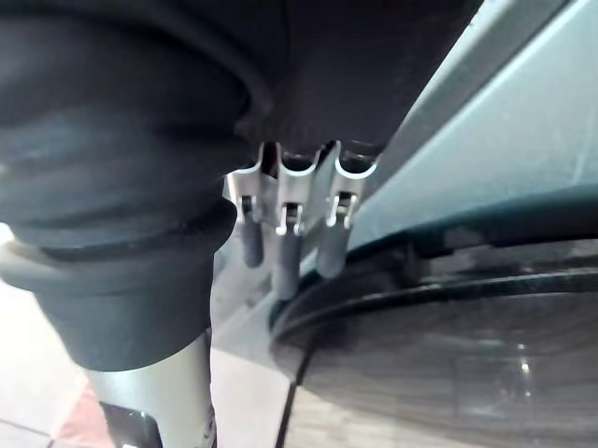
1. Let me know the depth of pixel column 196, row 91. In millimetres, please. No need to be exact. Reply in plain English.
Roughly 44 mm.
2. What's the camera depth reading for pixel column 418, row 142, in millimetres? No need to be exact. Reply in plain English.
Estimated at 83 mm.
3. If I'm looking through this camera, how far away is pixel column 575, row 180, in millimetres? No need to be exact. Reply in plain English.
79 mm or so.
